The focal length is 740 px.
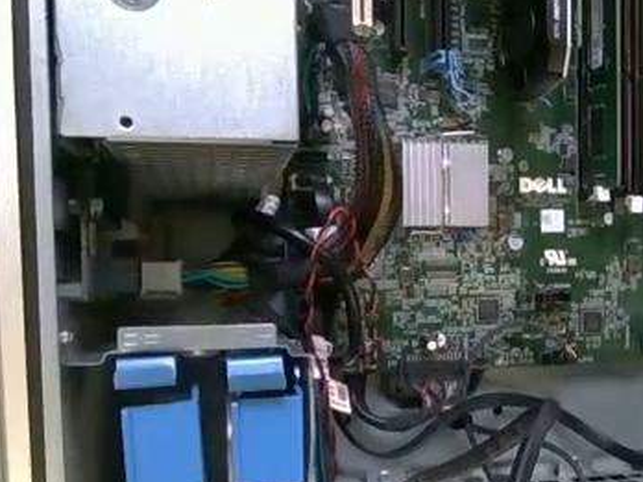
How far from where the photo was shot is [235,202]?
337 millimetres

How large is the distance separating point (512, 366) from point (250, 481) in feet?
0.674

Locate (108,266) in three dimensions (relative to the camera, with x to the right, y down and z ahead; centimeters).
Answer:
(-6.4, 0.8, 22.5)

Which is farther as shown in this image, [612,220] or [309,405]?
[612,220]

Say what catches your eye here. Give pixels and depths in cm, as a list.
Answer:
- motherboard (582,241): 37.4 cm

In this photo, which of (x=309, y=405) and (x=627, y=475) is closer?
(x=309, y=405)

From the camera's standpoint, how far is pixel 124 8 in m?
0.203

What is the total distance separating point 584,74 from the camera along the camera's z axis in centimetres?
37.1

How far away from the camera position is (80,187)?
22.4 cm

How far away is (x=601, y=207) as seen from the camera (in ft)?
1.233

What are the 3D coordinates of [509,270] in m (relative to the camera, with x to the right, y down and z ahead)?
(0.095, 0.015, 0.366)

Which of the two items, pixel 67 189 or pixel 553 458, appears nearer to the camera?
pixel 67 189

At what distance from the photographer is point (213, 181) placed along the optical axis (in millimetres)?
276

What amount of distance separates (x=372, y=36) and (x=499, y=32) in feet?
0.207

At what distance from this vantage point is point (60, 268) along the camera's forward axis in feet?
0.673

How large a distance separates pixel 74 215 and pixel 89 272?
0.018 metres

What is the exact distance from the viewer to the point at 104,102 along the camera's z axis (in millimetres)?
200

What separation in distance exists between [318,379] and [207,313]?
5.1 cm
